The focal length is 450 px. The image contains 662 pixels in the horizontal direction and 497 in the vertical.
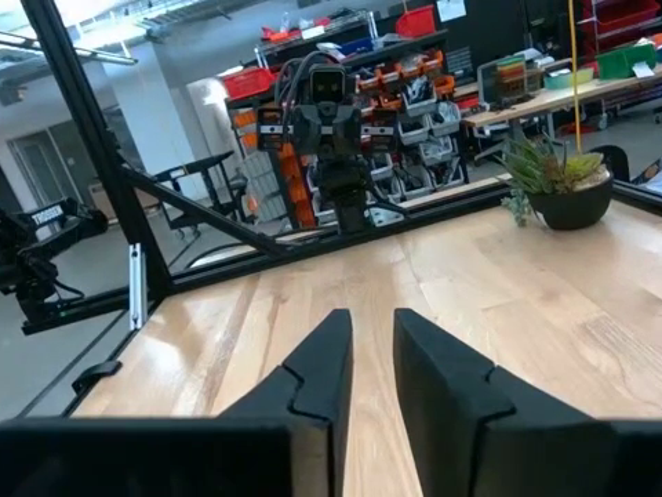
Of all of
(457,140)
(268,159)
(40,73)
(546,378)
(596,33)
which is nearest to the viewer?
(546,378)

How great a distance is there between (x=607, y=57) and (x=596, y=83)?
151mm

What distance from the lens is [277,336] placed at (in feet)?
1.744

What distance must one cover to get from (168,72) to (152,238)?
471.7cm

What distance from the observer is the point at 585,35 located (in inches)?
158.97

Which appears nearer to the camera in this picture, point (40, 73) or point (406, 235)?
point (406, 235)

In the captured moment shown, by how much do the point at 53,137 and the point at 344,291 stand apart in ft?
17.068

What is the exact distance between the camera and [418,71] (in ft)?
7.034

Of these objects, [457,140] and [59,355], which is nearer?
[457,140]

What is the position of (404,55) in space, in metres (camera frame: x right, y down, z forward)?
(0.355, -0.931, 2.161)

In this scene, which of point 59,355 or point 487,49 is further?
point 487,49

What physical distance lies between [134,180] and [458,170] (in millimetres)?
1876

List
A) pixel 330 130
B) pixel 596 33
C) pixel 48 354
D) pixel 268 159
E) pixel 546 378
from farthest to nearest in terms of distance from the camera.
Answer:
pixel 596 33 → pixel 48 354 → pixel 268 159 → pixel 330 130 → pixel 546 378

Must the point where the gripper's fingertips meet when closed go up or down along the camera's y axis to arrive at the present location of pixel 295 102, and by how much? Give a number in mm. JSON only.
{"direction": "up", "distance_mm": 213}

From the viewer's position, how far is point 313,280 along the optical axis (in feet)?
2.173

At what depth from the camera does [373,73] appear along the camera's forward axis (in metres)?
2.197

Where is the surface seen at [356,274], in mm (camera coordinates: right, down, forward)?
(36, 36, 639)

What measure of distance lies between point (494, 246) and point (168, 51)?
199.19 inches

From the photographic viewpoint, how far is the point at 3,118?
15.081ft

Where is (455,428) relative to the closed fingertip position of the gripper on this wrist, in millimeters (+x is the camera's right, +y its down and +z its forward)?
(9, 8, -43)

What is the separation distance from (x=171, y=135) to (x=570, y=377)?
526.8cm

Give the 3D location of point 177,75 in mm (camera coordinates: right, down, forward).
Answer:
(-1678, -1884, 4828)

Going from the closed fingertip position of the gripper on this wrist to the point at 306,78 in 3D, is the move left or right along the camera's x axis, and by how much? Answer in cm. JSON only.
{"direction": "left", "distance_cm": 4.2}

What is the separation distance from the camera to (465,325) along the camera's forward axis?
1.447ft

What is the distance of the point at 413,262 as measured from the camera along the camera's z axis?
61.9 cm

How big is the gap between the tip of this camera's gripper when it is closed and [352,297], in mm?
464

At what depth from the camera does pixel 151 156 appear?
5.083 m
